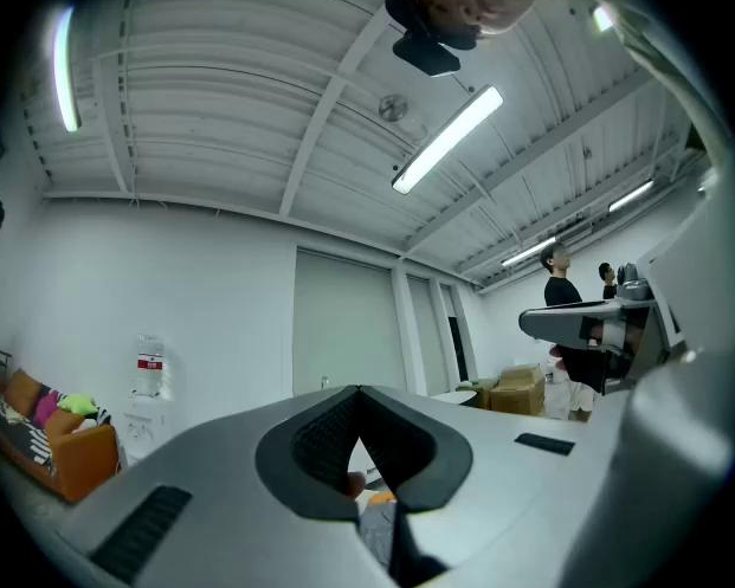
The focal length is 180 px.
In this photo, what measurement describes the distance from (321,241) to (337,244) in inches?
9.17

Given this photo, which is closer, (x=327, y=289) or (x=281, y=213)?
(x=281, y=213)

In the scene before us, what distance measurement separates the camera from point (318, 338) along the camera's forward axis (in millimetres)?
1811

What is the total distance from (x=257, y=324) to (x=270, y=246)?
846 mm

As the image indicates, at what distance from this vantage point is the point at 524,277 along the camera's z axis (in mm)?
3684

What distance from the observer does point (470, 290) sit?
4154 mm

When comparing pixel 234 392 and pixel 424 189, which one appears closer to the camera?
pixel 234 392

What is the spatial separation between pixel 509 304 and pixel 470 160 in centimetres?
387.6

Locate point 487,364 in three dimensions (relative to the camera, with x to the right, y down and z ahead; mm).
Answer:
(2698, 1584, 3460)

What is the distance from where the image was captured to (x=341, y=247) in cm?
229.9

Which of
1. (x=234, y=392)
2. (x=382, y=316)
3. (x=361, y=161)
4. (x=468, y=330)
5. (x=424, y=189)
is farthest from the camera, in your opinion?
(x=468, y=330)

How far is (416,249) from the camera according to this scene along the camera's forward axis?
2.65m

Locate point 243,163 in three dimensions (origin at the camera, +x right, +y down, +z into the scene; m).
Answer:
(-1.126, -1.207, 1.225)

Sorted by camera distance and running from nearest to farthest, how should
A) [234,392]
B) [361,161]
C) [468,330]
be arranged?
[234,392] → [361,161] → [468,330]

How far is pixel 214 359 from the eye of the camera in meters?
1.11

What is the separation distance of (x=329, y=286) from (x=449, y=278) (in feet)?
8.88

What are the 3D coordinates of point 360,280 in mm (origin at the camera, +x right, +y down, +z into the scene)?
(-97, -179, 2441)

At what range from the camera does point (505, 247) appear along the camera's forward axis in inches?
111.06

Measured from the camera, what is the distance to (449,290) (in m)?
3.81

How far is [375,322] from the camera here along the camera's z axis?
91.90 inches

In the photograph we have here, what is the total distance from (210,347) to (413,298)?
2740 mm

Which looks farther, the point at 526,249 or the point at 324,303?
the point at 526,249

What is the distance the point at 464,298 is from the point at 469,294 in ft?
1.33
